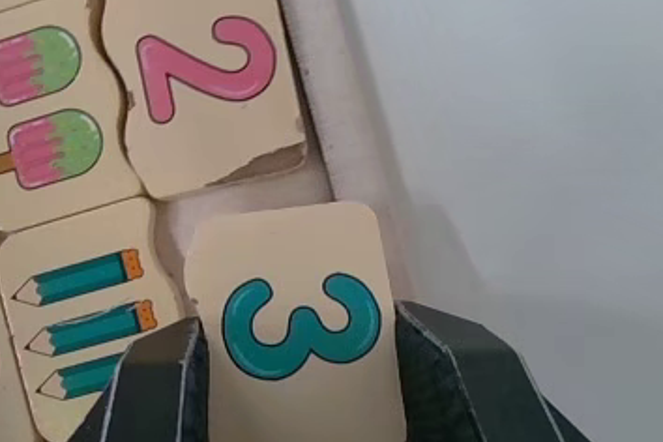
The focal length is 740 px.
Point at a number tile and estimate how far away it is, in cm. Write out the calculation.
Position in the image: (289, 289)
Opposite edges: (211, 346), (391, 322)
Span in pixels = √((391 - 211)² + (346 - 322)²) = 182 px
True span ≈ 2.4 cm
Distance from the camera = focal length · true span / span in pixels = 740 · 2.4 / 182 = 9.8 cm
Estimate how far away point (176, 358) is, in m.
0.085
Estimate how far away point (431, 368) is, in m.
0.085
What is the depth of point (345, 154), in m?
0.117
